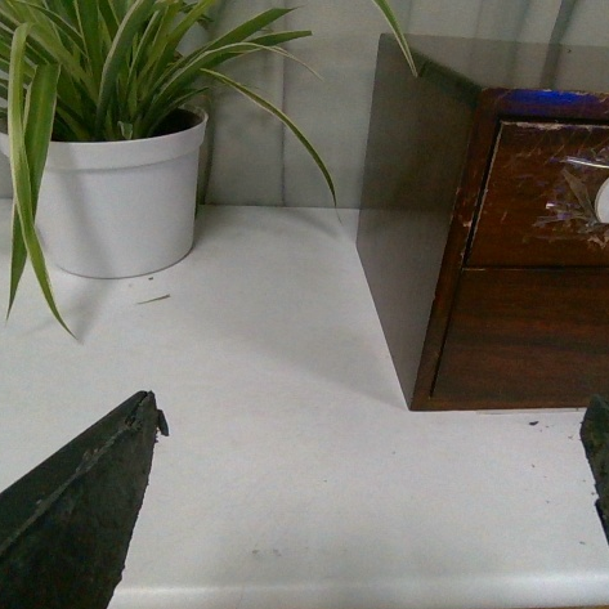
Prompt: Alignment to the drawer located at (547, 173), two components please: lateral and vertical.
Response: right 10.3 centimetres, up 0.2 centimetres

